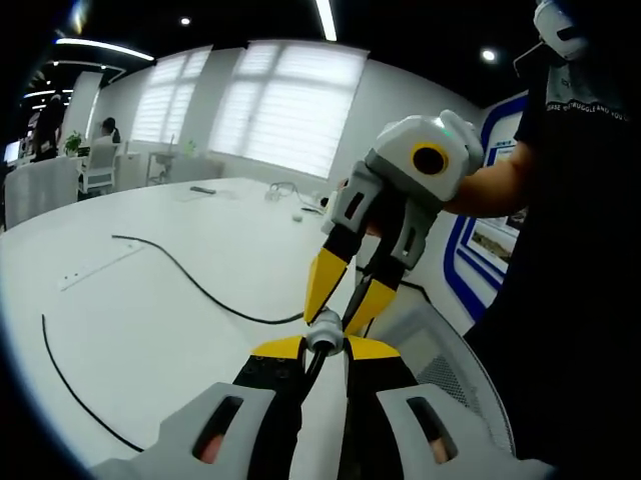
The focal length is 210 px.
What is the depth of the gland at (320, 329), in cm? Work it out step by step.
Actual span ≈ 2.1 cm
Endpoints: (308, 327), (344, 334)
Span in the image = √((344 - 308)² + (334 - 327)²) = 37 px
Depth = focal length · actual span / span in the image = 210 · 2.1 / 37 = 11.9 cm
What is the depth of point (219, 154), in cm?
241.6
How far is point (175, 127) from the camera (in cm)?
242.4
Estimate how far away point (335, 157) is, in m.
2.189
